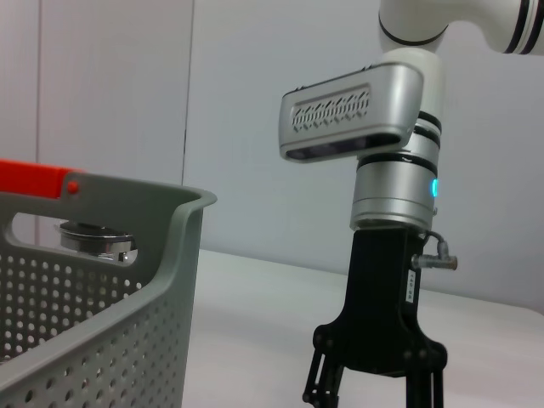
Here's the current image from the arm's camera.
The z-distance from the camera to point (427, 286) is 82.5 centimetres.
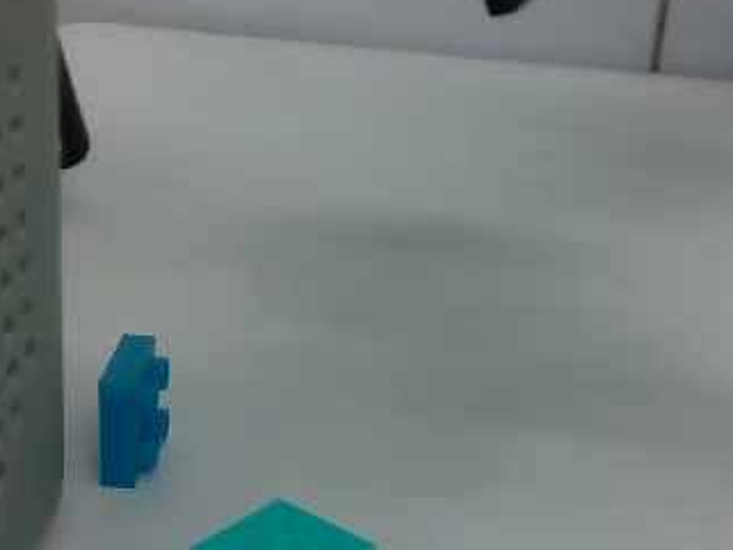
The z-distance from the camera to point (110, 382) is 35.9 centimetres.
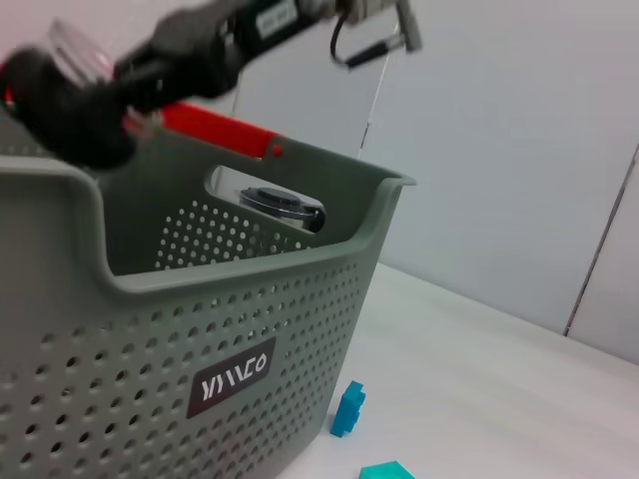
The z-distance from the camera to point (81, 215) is 16.5 centimetres.
